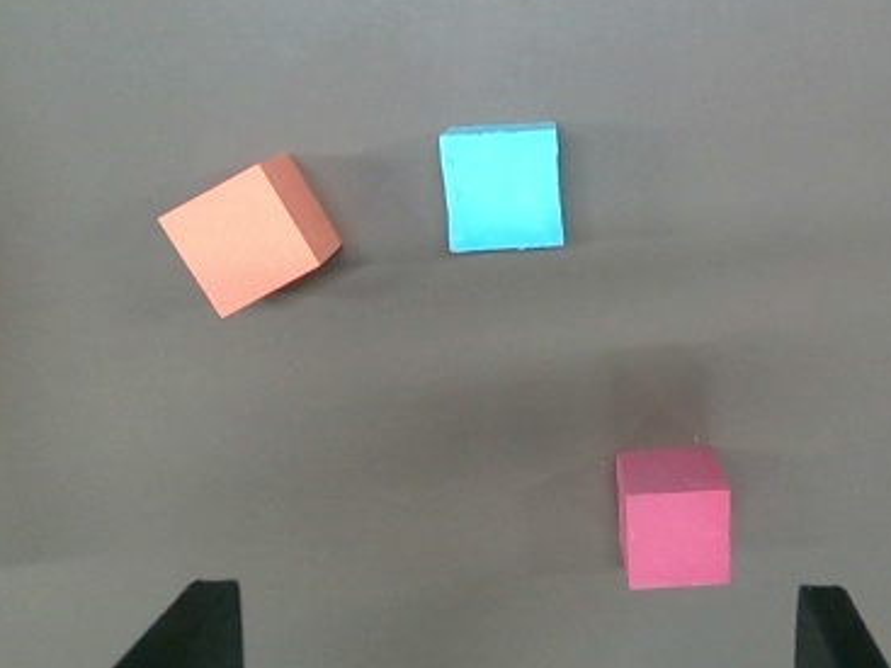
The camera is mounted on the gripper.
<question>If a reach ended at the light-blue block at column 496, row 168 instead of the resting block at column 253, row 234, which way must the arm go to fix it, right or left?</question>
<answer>left</answer>
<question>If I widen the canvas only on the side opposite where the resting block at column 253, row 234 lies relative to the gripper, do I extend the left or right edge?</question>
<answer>right</answer>
